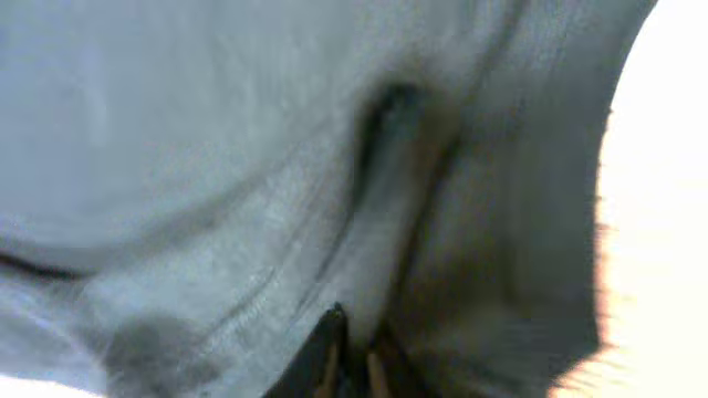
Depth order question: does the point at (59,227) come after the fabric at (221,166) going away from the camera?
Yes.
